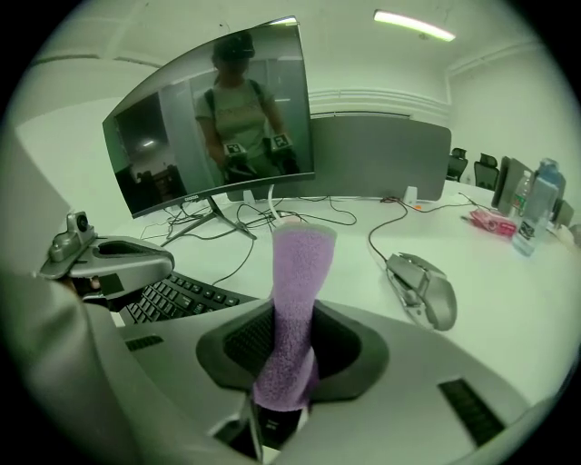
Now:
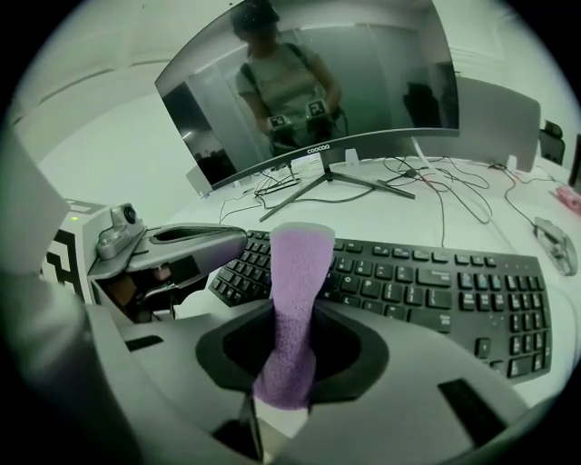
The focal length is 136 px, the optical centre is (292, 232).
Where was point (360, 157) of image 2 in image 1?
[255, 197]
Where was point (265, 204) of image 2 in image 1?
[169, 234]
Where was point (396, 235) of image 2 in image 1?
[213, 270]
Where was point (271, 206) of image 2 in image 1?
[169, 237]
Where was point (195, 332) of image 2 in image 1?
on the gripper
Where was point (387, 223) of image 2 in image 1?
[215, 260]
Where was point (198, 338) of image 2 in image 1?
on the gripper
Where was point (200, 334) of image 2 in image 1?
on the gripper
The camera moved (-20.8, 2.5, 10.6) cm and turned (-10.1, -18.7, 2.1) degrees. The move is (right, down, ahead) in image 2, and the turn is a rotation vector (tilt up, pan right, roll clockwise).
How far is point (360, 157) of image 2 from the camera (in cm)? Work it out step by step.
In image 1: (255, 197)
Lens distortion: too large to triangulate
Depth by eye: about 39.4 cm
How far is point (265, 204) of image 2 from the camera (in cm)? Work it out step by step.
In image 1: (169, 234)
Lens distortion: too large to triangulate
Depth by eye: about 40.3 cm
